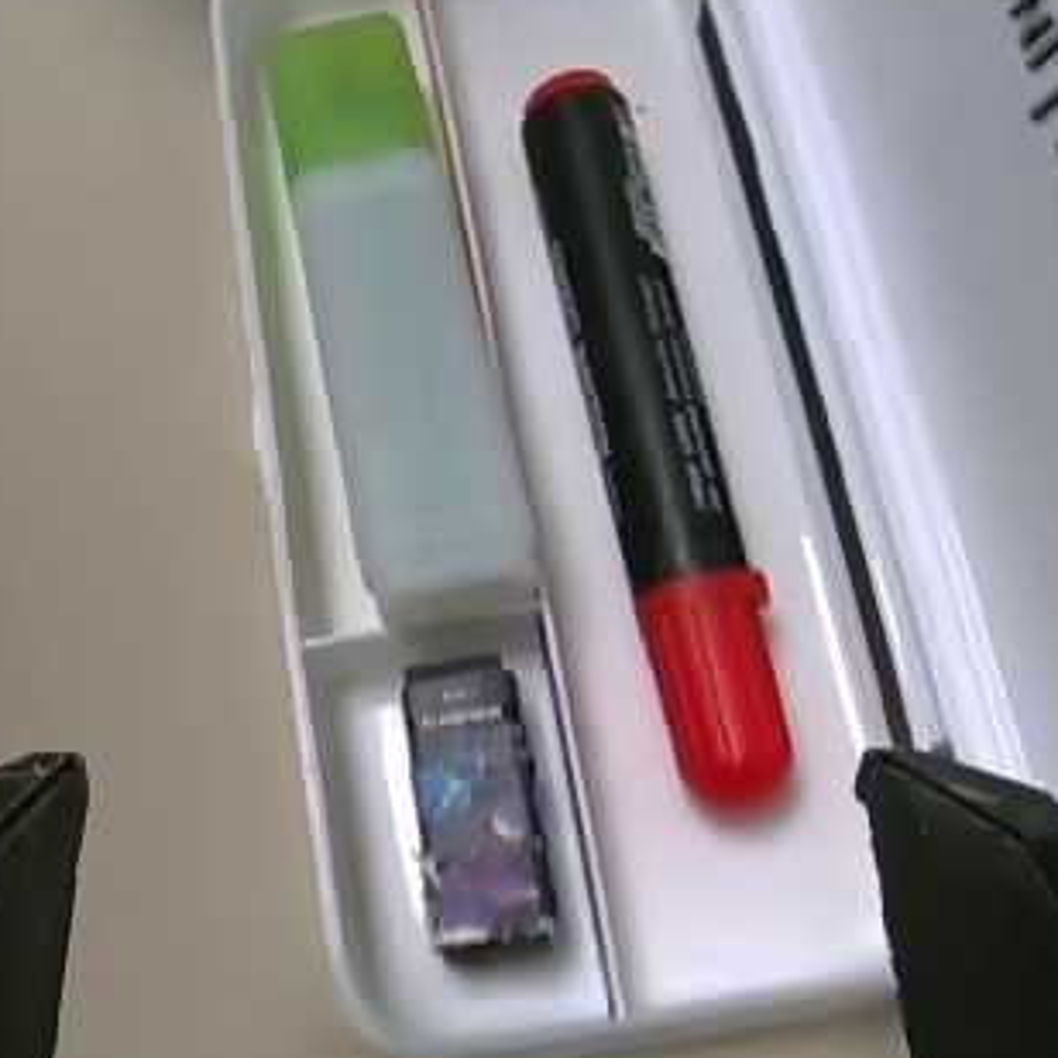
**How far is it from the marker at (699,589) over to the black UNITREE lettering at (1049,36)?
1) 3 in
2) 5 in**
1)

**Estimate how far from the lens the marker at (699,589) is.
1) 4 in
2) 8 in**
2)

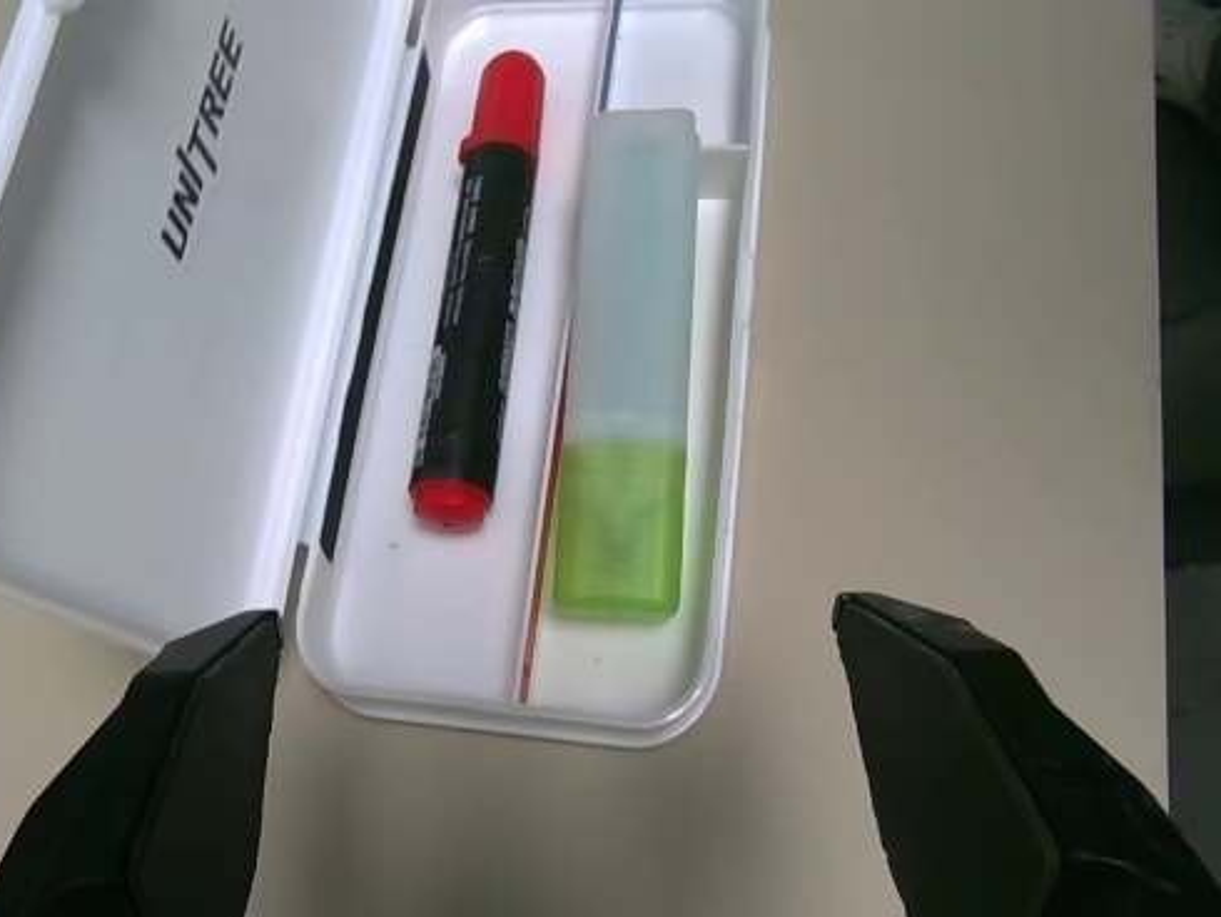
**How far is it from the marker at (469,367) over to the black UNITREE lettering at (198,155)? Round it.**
3 in

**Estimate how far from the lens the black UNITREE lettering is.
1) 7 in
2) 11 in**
1)

